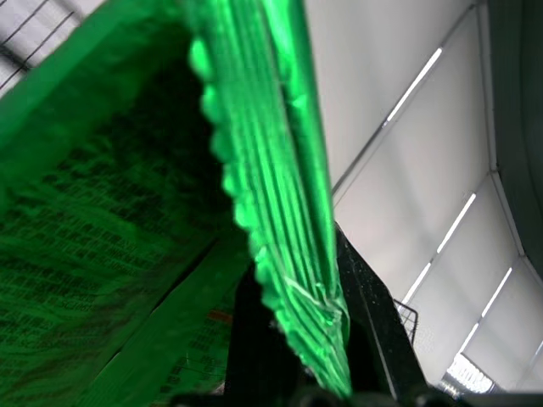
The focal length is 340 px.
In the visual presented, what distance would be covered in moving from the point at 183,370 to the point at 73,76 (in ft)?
0.364

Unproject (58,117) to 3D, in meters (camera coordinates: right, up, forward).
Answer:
(-0.046, 0.019, 0.072)

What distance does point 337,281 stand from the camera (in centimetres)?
6.5

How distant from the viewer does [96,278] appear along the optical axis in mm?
84

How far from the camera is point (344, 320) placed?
64 millimetres

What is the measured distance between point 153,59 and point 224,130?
2.9 cm

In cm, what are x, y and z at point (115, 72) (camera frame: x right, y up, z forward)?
(-3.3, 2.9, 7.1)

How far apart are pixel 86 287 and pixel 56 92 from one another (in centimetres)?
4.7

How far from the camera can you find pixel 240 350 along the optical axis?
6.5cm

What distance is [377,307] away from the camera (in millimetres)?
67

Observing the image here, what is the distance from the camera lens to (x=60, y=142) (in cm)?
7.4

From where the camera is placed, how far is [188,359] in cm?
13.0

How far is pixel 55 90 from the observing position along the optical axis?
0.069 meters

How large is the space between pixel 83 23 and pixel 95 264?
0.054 metres

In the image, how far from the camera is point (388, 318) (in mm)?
68

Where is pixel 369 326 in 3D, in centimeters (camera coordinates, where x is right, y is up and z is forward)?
(1.9, -2.3, 6.3)
